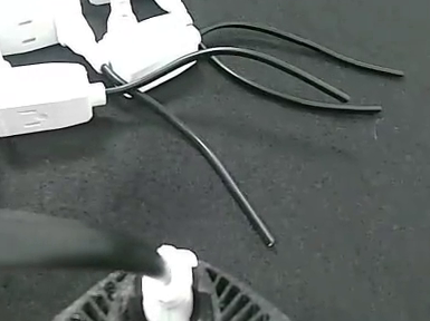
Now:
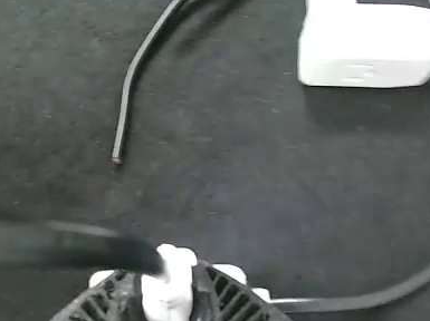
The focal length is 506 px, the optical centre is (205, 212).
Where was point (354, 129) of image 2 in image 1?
[43, 163]
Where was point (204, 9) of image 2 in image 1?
out of view
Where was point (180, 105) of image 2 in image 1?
out of view
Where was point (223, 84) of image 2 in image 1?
out of view
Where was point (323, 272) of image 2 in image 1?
[28, 277]
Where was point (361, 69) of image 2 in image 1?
[30, 115]
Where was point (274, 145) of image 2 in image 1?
out of view
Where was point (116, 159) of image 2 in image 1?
out of view
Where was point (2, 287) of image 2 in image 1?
out of view
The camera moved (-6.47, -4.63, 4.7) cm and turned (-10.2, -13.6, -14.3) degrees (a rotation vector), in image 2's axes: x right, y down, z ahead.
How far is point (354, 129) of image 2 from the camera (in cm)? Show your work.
In image 1: (43, 163)
Lens distortion: small
With the camera's turn undone = (43, 163) rotated by (10.2, 13.6, 14.3) degrees = (192, 50)
Disparity in x = 192 - 354 = -162 px
Pixels from centre = 192 - 205 = -13 px
Depth = (focal length * move right - pixels from centre * move ahead) / disparity = (506 * (-6.47) - (-13) * 4.7) / (-162) = (-3273.82 - (-61.1)) / (-162) = -3212.72 / (-162) = 19.8 cm
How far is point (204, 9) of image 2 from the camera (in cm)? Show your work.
In image 1: out of view, so can't triangulate
Depth by eye ~ 21.6 cm
